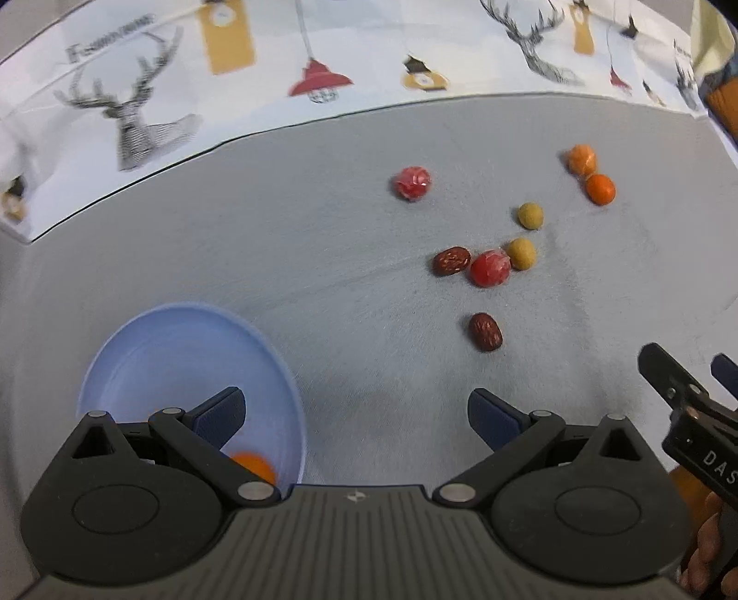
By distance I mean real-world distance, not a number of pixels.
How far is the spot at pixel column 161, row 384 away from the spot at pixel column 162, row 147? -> 28.6cm
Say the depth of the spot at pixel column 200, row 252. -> 28.8cm
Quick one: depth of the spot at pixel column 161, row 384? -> 23.6cm
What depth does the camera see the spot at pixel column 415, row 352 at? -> 25.7cm
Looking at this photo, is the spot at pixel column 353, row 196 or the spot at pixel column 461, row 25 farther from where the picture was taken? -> the spot at pixel column 461, row 25
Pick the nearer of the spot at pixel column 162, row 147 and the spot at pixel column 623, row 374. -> the spot at pixel column 623, row 374
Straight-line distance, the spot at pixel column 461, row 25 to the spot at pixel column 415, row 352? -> 48.3cm
